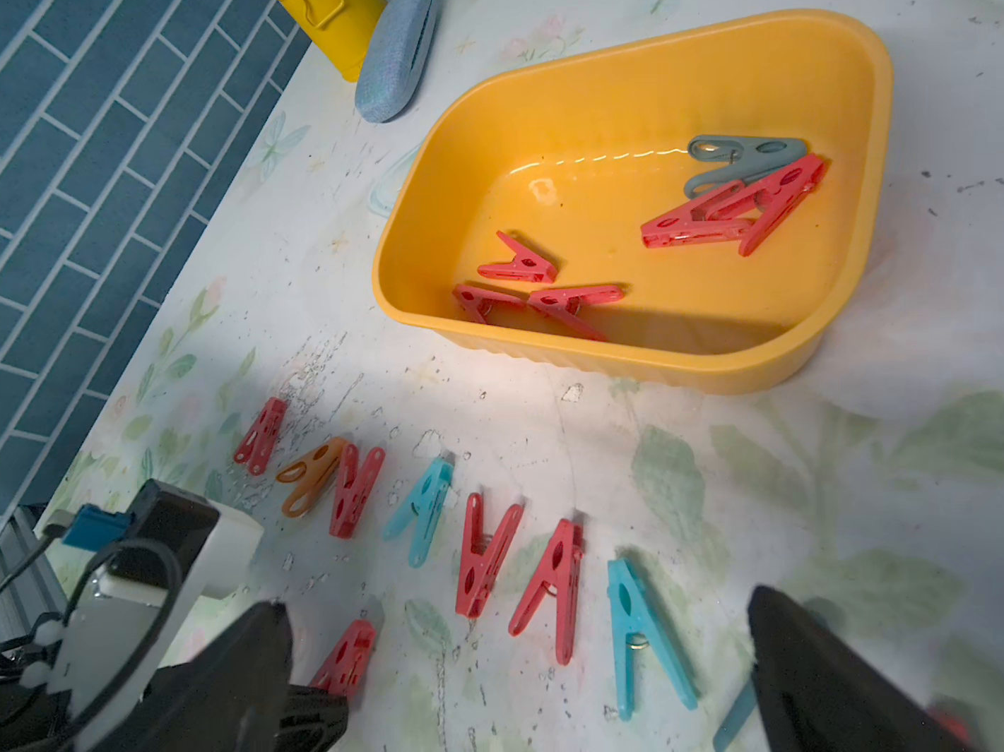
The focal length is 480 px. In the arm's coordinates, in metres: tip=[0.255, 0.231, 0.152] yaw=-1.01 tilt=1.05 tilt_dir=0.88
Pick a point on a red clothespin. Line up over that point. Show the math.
Red clothespin: at (557, 570)
Going straight down, the gripper lands at: (666, 623)
Gap right in the image ≈ -0.045 m
Gap up in the image ≈ 0.020 m
Image right, in the arm's axes = (cos(yaw), sin(yaw)) = (cos(-1.01), sin(-1.01)) = (0.532, -0.847)
Image up, in the arm's axes = (-sin(yaw), cos(yaw)) = (0.847, 0.532)
Move = gap right × image right + gap up × image up = -0.045 × (0.532, -0.847) + 0.020 × (0.847, 0.532) = (-0.007, 0.049) m
New position = tip + move = (0.255, 0.231) + (-0.007, 0.049) = (0.248, 0.280) m
Distance to move = √((-0.007)² + 0.049²) = 0.049 m
Lined up already (within 0.02 m)? 0.049 ≥ 0.02, so no
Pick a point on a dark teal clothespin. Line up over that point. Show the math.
Dark teal clothespin: at (633, 612)
Going straight down, the gripper lands at: (666, 623)
Gap right in the image ≈ -0.012 m
Gap up in the image ≈ 0.004 m
Image right, in the arm's axes = (cos(yaw), sin(yaw)) = (cos(-1.01), sin(-1.01)) = (0.532, -0.847)
Image up, in the arm's axes = (-sin(yaw), cos(yaw)) = (0.847, 0.532)
Move = gap right × image right + gap up × image up = -0.012 × (0.532, -0.847) + 0.004 × (0.847, 0.532) = (-0.003, 0.012) m
New position = tip + move = (0.255, 0.231) + (-0.003, 0.012) = (0.252, 0.243) m
Distance to move = √((-0.003)² + 0.012²) = 0.012 m
Lined up already (within 0.02 m)? 0.012 < 0.02, so yes
